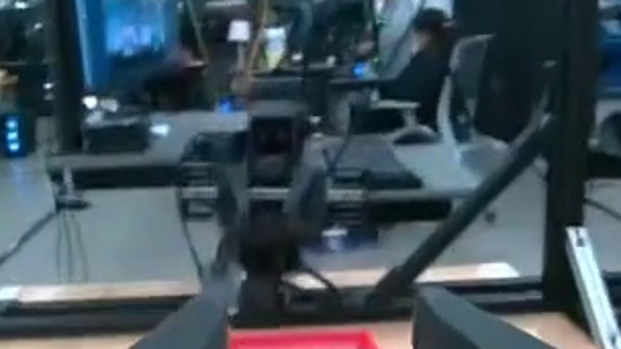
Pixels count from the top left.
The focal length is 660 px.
[request] From where this photo was taken, how far away is point [240, 190]? Tell me briefly.
[reply] Point [240, 190] sits about 62.1 centimeters away.
[request] From where this photo was taken, how far away is point [550, 33]? Tell me briefly.
[reply] Point [550, 33] sits about 75.9 centimeters away.
[request] From where this photo was taken, how far away is point [141, 186]? Tell me briefly.
[reply] Point [141, 186] sits about 113.9 centimeters away.
[request] From where this photo was taken, how far away is point [583, 156]? Tell me briefly.
[reply] Point [583, 156] sits about 77.6 centimeters away.
[request] From where this photo was taken, how far away is point [117, 25]? Tell me briefly.
[reply] Point [117, 25] sits about 122.6 centimeters away.
[request] From where this photo was taken, how far away is point [603, 292]? Tell me briefly.
[reply] Point [603, 292] sits about 74.4 centimeters away.
